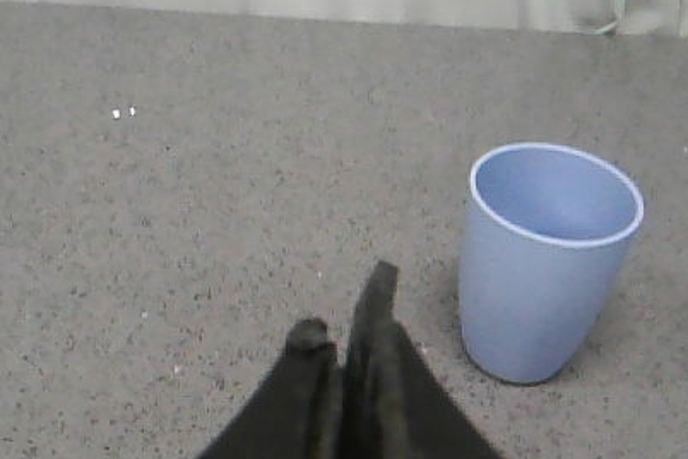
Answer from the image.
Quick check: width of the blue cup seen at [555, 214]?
around 0.069 metres
